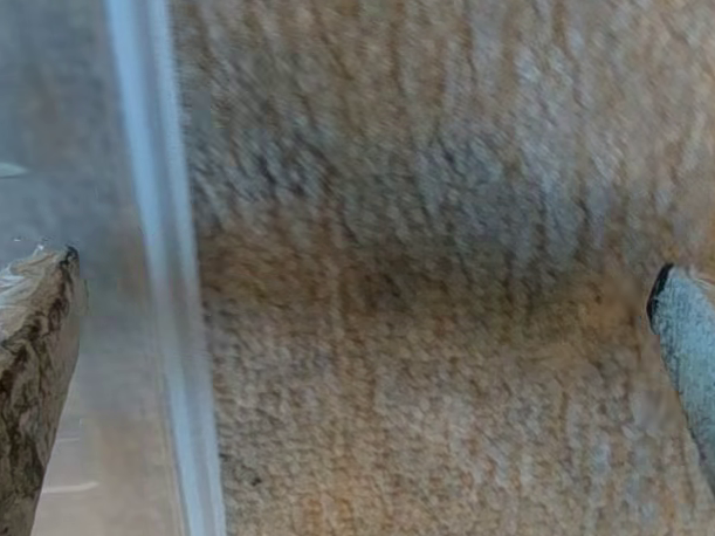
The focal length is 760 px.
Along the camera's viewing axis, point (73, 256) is 12.2 cm out.
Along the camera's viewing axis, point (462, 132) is 12.8 cm out.
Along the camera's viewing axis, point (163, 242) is 12.8 cm out.
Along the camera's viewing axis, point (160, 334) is 13.5 cm out.
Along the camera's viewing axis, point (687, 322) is 11.6 cm out.
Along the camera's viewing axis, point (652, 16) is 12.4 cm out.
